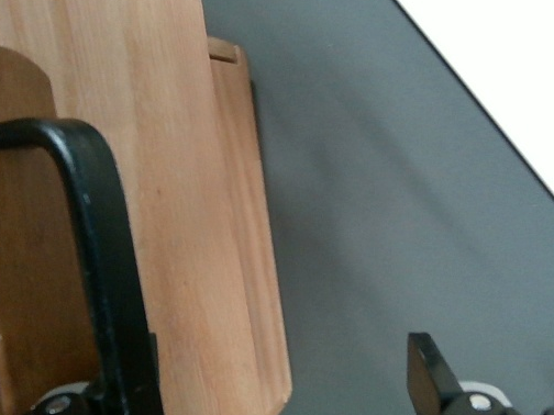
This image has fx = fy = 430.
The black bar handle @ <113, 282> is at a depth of 109 mm.
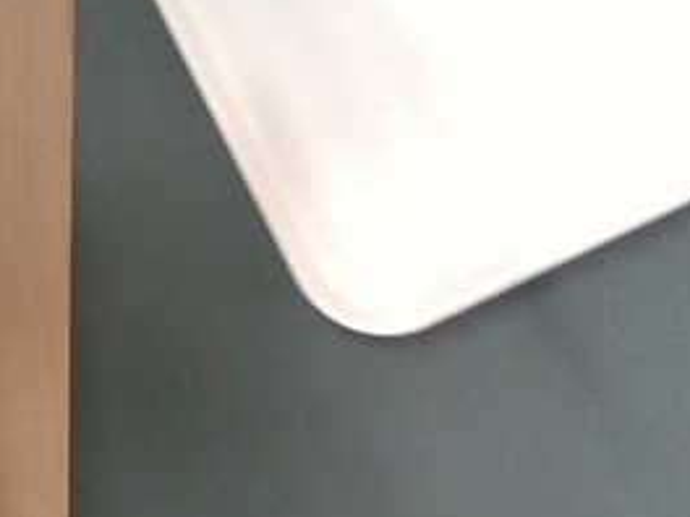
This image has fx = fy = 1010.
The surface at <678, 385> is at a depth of 362 mm.
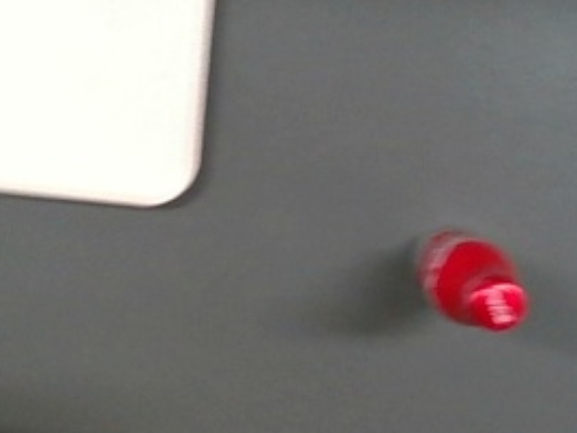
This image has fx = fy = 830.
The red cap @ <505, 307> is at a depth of 427 mm.
